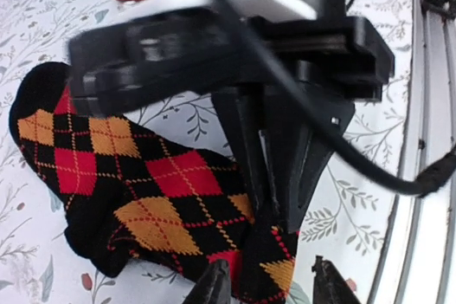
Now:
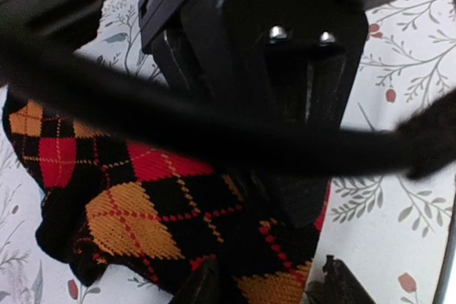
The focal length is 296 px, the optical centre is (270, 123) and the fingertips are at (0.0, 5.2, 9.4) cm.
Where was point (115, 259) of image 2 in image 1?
[150, 253]
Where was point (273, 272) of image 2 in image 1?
[275, 261]
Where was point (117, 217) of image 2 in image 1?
[152, 222]
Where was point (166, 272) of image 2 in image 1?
[188, 264]
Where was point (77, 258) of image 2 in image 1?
[107, 254]
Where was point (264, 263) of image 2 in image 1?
[267, 256]
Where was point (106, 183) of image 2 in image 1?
[132, 194]
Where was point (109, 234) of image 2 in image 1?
[148, 234]
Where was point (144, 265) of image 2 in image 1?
[173, 258]
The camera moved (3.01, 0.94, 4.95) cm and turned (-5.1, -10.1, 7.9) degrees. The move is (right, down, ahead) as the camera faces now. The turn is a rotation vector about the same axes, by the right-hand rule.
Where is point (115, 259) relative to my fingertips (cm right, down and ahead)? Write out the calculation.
In image 1: (150, 253)
Lens distortion: too large to triangulate
Depth ≈ 9.8 cm
Right of the camera ≈ -6.2 cm
Down from the camera ≈ 5.4 cm
From the fingertips = (right, down, depth) − fingertips = (-6.2, 5.4, 9.8) − (0.0, 5.2, 9.4) = (-6.2, 0.2, 0.4) cm
If I closed now, would that point be between the fingertips? no
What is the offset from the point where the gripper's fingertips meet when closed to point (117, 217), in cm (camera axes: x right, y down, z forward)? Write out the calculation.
In image 1: (152, 222)
Lens distortion: significant, but it mostly cancels in the depth
With the camera's turn undone = (152, 222) rotated by (5.1, 10.1, -7.9) degrees = (223, 200)
Shift in x = 223 − 117 = 106 px
Pixels from centre = 223 − 270 = -47 px
Depth = (focal length × move right − pixels from centre × move ahead) / shift = (296 × 3.01 − (-47) × 4.95) / 106 = (890.96 − (-232.65)) / 106 = 1123.61 / 106 = 10.6 cm
Right of the camera ≈ -6.3 cm
Down from the camera ≈ 3.9 cm
From the fingertips = (right, down, depth) − fingertips = (-6.3, 3.9, 10.6) − (0.0, 5.2, 9.4) = (-6.3, -1.3, 1.2) cm
If I closed now, would that point be between the fingertips? no
